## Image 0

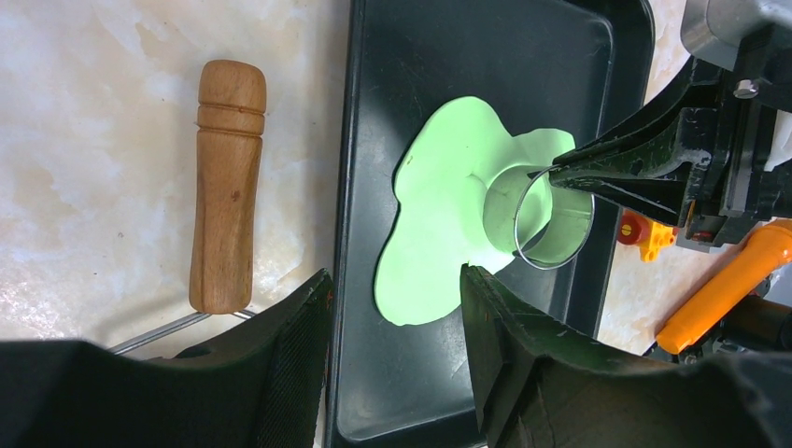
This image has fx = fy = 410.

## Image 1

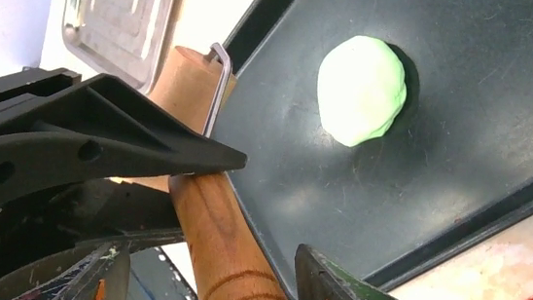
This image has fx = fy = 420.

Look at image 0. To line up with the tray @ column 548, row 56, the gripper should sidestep right.
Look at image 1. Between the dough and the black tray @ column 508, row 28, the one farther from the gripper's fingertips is the black tray.
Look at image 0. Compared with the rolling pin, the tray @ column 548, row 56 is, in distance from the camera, farther.
